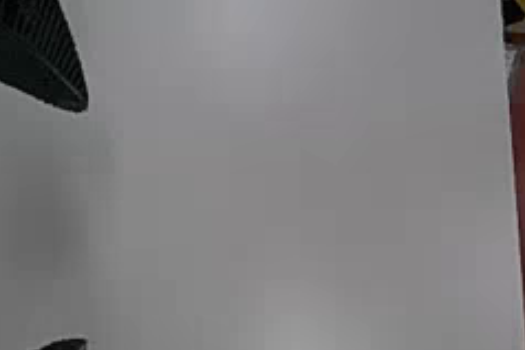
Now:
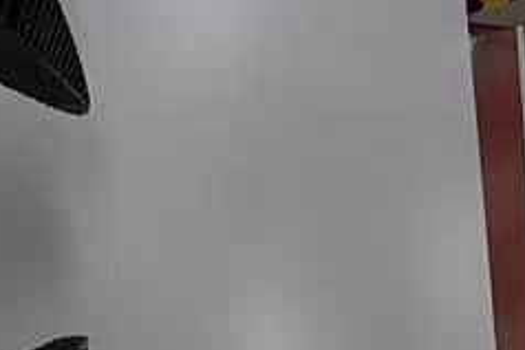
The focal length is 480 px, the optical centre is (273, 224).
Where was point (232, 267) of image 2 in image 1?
[257, 297]
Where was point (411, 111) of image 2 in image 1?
[441, 138]
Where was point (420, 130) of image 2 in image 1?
[450, 157]
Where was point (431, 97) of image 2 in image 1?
[462, 124]
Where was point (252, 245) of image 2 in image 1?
[277, 275]
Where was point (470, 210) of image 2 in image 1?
[502, 236]
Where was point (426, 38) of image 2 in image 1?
[459, 64]
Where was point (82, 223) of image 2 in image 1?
[114, 256]
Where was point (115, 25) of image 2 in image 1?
[150, 67]
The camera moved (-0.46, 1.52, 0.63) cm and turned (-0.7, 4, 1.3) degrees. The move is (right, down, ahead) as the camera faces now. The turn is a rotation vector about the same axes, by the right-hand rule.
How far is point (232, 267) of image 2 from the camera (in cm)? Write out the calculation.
In image 1: (257, 297)
Lens distortion: small
With the camera's turn undone = (257, 297) rotated by (0.7, -4, -1.3) degrees = (225, 292)
Disparity in y = 292 - 267 = 25 px
Pixels from centre = 292 - 224 = 68 px
Depth = (focal length * move down - pixels from centre * move ahead) / disparity = (480 * 1.52 - 68 * 0.63) / 25 = (729.6 - 42.84) / 25 = 686.76 / 25 = 27.5 cm
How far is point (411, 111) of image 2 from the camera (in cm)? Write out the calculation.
In image 1: (441, 138)
Lens distortion: small
With the camera's turn undone = (441, 138) rotated by (0.7, -4, -1.3) degrees = (403, 130)
Disparity in y = 130 - 111 = 19 px
Pixels from centre = 130 - 224 = -94 px
Depth = (focal length * move down - pixels from centre * move ahead) / disparity = (480 * 1.52 - (-94) * 0.63) / 19 = (729.6 - (-59.22)) / 19 = 788.82 / 19 = 41.5 cm
